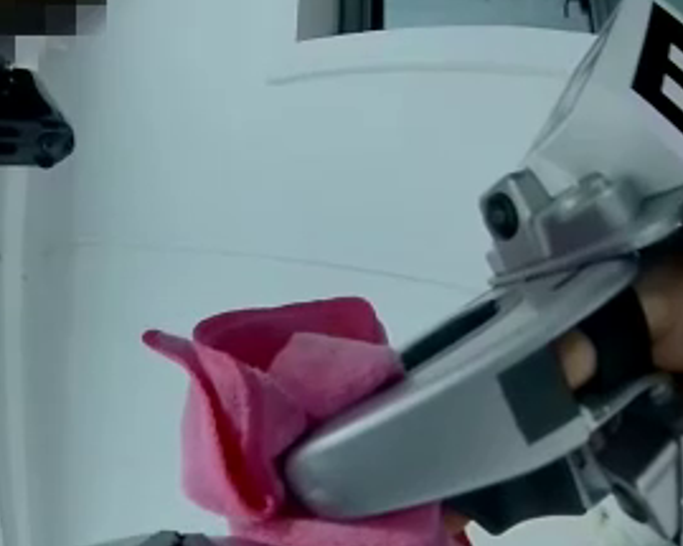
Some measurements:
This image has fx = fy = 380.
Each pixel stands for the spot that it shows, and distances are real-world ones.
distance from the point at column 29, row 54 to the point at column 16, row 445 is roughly 5ft
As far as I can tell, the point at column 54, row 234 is 4ft from the camera.
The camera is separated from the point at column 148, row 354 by 4ft.
